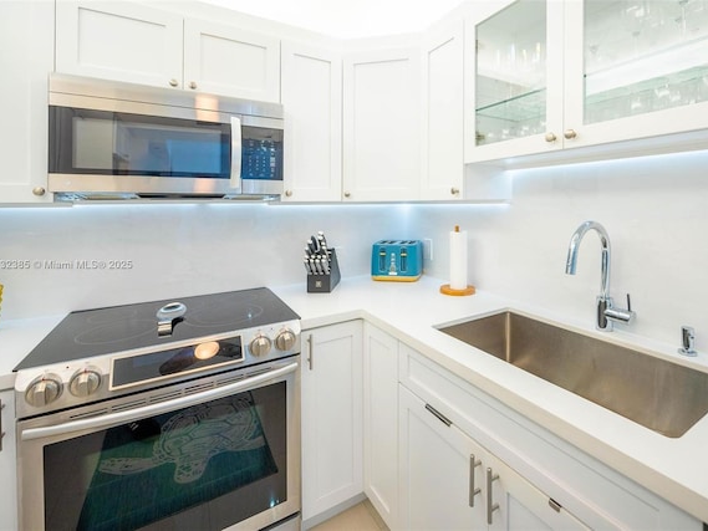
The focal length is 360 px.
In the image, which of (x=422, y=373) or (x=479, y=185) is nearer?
(x=422, y=373)

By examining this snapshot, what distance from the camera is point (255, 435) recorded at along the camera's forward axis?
4.54ft

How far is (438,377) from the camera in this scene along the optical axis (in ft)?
3.77

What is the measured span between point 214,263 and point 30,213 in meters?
0.73

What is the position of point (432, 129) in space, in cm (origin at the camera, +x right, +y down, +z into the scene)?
(37, -63, 167)

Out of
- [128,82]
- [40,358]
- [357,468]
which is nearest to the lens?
[40,358]

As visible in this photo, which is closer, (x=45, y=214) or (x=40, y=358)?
(x=40, y=358)

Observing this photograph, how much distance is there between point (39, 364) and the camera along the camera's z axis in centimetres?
108

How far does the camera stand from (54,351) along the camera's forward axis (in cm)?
119

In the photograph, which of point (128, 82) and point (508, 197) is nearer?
point (128, 82)

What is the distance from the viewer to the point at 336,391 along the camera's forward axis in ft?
5.10

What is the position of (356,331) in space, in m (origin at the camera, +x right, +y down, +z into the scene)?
(0.01, 0.29, 1.58)

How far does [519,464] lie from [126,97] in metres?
1.69

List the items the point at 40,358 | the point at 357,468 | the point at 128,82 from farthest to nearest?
the point at 357,468 → the point at 128,82 → the point at 40,358

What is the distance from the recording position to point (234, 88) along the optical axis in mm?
1546

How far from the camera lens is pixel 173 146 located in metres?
1.40

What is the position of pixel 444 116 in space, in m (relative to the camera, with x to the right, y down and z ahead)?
(0.41, -0.67, 1.59)

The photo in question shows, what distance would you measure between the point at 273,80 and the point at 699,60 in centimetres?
147

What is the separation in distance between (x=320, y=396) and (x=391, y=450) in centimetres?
36

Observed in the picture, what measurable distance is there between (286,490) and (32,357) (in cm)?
99

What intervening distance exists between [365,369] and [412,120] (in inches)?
47.8

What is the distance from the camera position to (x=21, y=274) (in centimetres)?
153

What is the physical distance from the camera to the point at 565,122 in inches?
42.5
